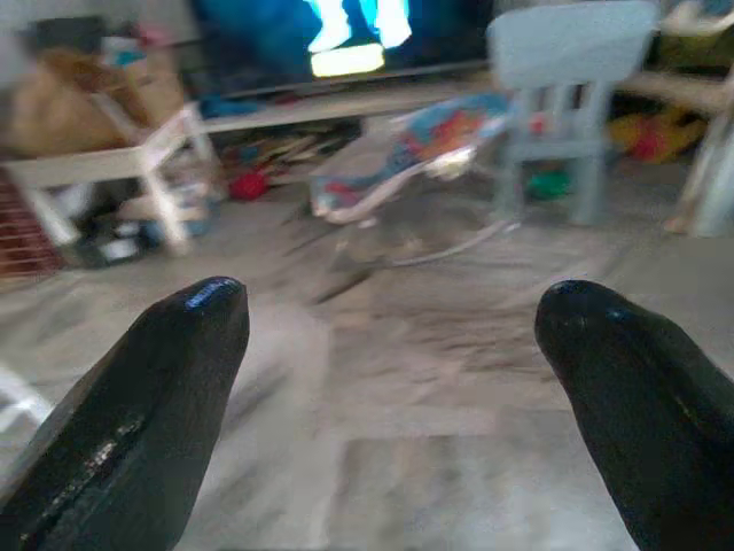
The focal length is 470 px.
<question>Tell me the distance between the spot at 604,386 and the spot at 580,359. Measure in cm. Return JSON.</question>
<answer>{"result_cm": 0.8}</answer>
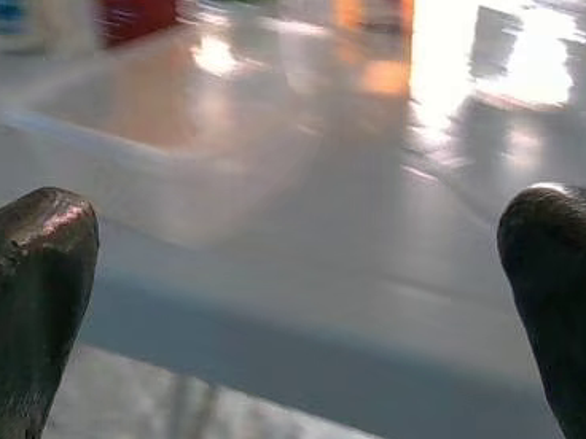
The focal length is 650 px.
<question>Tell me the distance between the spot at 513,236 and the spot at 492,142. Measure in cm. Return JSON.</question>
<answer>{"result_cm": 20.3}</answer>
